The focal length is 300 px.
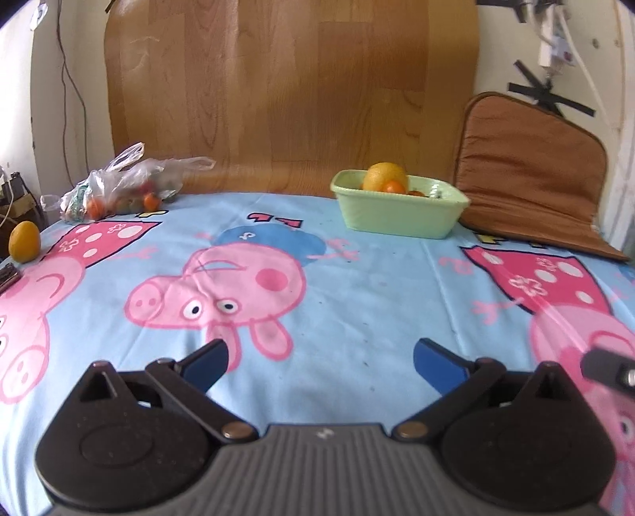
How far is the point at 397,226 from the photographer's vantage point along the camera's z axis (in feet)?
1.10

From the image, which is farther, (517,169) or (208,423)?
(517,169)

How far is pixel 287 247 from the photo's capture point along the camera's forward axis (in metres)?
0.31

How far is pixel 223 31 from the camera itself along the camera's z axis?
373 mm

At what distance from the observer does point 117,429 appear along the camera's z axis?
0.05m

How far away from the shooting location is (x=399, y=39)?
1.142 feet

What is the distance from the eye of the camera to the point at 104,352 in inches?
6.57

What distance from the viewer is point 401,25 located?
333mm

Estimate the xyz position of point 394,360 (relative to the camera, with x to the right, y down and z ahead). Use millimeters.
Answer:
(44, 56, 180)

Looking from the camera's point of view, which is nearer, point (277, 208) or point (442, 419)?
point (442, 419)

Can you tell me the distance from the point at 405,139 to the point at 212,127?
0.36m

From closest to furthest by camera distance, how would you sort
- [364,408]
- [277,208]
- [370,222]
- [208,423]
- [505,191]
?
[208,423] → [364,408] → [370,222] → [277,208] → [505,191]

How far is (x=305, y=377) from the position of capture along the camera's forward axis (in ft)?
0.55

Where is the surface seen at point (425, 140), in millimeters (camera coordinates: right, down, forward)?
(175, -230, 456)

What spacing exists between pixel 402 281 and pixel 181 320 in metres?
0.19

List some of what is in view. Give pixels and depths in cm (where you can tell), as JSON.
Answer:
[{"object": "blue cartoon-pig tablecloth", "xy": [357, 286], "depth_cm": 24.9}, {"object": "pale green basket", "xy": [401, 214], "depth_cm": 32.3}, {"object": "wooden-look sheet", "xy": [286, 91], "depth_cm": 43.1}, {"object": "loose yellow-orange fruit", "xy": [25, 242]}, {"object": "clear plastic bag", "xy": [123, 185]}, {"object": "brown cushion", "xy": [532, 175], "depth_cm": 42.6}]

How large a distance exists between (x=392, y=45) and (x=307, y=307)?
42.4 cm

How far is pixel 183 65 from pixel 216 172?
0.24 meters
